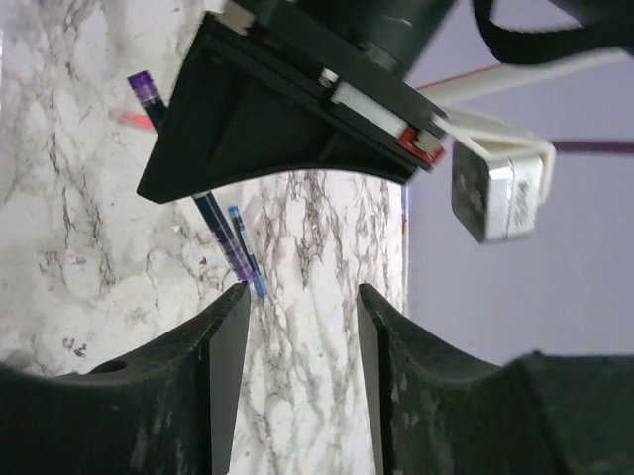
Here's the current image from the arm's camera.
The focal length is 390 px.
How big is the sideways gap from the hand to the purple-blue pen located at <142, 83>, and which way? Answer: left by 69 millimeters
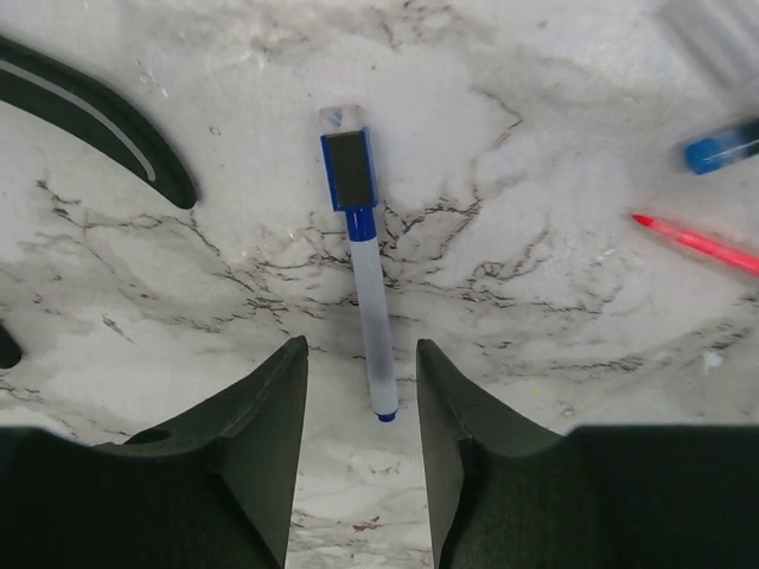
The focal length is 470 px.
How big is the sideways gap from the hand to the frosted white pen located at <346, 136>, and which way? Answer: left by 4 millimeters
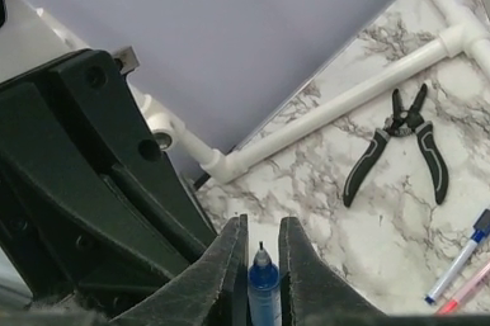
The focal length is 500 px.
How big is the sideways gap from the hand to the blue pen located at <489, 220>, and which way? Answer: right by 193 millimeters
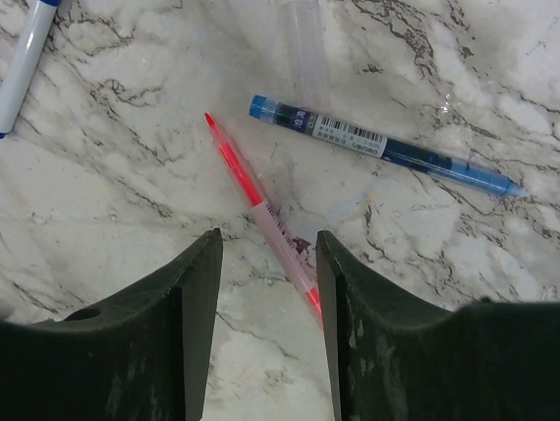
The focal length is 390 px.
How big is the sideways gap from the hand to the blue pen located at <351, 136>, and which way? Answer: right by 34 millimeters
